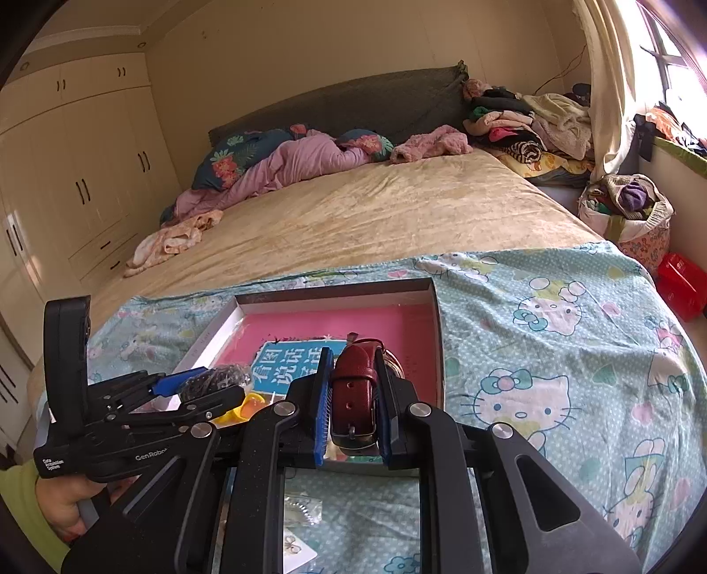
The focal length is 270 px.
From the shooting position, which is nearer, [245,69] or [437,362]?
[437,362]

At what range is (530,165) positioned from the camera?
1.10 m

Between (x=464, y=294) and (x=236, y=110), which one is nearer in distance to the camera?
(x=464, y=294)

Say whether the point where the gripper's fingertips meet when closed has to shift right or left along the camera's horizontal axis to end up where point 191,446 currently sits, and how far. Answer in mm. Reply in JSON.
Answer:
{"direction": "left", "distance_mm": 43}

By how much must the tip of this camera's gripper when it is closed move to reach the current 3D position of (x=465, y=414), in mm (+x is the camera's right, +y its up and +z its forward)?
(97, -70, 71)

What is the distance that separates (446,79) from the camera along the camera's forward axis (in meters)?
1.40

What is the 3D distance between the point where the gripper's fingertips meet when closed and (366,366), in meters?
0.03

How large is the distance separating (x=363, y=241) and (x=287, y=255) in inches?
6.68

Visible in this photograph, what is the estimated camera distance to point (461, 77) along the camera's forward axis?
1.34m

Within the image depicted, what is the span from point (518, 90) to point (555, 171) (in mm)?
944

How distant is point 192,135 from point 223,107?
1.529 feet

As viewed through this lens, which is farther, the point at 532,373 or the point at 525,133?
the point at 525,133

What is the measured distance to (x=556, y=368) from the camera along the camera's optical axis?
0.20 m

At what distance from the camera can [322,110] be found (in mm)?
1667

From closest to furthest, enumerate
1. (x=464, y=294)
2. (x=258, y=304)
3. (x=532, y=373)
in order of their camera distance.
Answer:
(x=532, y=373) < (x=464, y=294) < (x=258, y=304)

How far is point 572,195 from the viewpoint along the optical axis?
3.462 feet

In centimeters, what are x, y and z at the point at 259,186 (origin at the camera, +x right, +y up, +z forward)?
(-52.1, 59.1, 140.3)

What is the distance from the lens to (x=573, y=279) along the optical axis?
0.956 feet

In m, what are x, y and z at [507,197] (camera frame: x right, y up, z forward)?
(0.416, 0.248, 0.610)

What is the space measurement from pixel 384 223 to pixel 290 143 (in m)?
1.08

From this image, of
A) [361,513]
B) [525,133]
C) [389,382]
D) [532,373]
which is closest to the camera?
[389,382]

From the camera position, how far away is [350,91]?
1.59 metres

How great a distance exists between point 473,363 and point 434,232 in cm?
33.9

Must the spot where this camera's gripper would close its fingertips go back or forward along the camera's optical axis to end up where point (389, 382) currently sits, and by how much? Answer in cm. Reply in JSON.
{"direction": "back", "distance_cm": 3.9}

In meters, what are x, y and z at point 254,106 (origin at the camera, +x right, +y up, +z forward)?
(-0.840, 1.601, 1.856)

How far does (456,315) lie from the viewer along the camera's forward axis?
30.6cm
